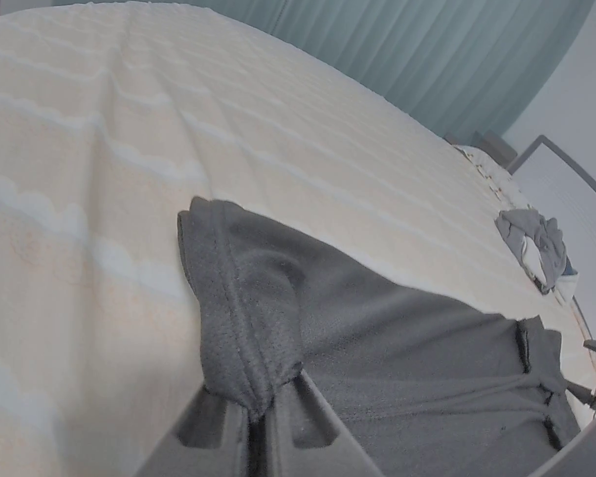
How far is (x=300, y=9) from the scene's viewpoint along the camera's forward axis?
108.4 centimetres

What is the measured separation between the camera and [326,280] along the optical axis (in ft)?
0.505

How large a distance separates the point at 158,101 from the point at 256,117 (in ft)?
0.369

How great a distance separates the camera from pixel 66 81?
13.9 centimetres

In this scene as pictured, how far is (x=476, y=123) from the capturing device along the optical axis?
153.0 centimetres

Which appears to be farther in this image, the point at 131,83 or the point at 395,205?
the point at 395,205

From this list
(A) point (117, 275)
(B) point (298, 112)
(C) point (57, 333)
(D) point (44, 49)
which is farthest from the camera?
(B) point (298, 112)

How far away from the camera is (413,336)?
171mm

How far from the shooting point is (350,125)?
1.417 feet

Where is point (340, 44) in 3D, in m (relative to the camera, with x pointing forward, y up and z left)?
(1.223, 1.093, -0.280)

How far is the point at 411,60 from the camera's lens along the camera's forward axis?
1267 mm

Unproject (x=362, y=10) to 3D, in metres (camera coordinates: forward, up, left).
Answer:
(1.082, 1.228, -0.406)

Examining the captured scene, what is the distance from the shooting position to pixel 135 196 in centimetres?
12.6

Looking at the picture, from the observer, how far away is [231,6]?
1054mm

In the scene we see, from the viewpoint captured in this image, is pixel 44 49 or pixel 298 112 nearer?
pixel 44 49

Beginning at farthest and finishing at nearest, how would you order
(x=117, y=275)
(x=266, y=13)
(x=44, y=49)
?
(x=266, y=13)
(x=44, y=49)
(x=117, y=275)

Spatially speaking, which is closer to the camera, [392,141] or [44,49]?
[44,49]

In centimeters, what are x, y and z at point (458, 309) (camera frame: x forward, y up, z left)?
(21.5, -6.6, -14.9)

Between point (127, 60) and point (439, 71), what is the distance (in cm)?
173.6

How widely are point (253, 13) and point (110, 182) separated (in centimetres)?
156.4

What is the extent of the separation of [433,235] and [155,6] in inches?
35.57

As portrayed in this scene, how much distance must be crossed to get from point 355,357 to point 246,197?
12.5 centimetres

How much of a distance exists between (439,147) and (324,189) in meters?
0.987
